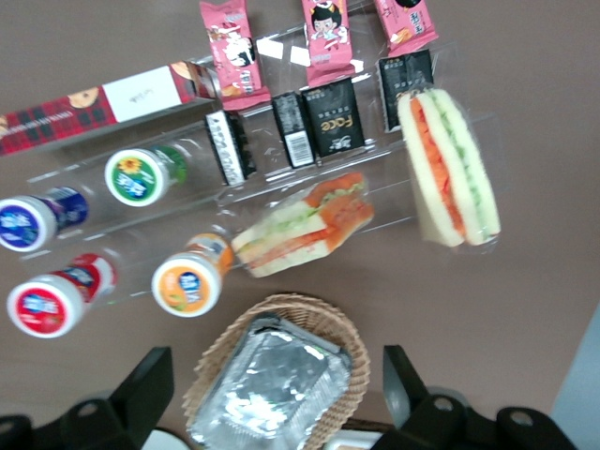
Camera distance of the orange-capped cup at (187, 285)?
A. 1357 mm
B. 642 mm
C. 304 mm
C. 304 mm
For this image, is the paler wedge at (453, 169) less than 200 mm away from the camera?
A. No
B. Yes
A. No
Verify: the foil container at (273, 393) has smaller depth from the camera than the plaid biscuit box at (55, 118).
A. Yes
B. No
B. No
hey which is further back, pixel (47, 199) or the wicker basket at (280, 308)
A. pixel (47, 199)
B. the wicker basket at (280, 308)
B. the wicker basket at (280, 308)
quick q: pixel (441, 29) under 300 mm from the cam?
A. Yes
B. No
B. No
Distance of the foil container at (273, 393) relative to the plaid biscuit box at (55, 118)?
A. 230 mm
B. 439 mm
B. 439 mm
Report the point-to-point distance between the orange-capped cup at (187, 285) and the wicker basket at (280, 308).
A. 128 mm
B. 72 mm
C. 225 mm
C. 225 mm
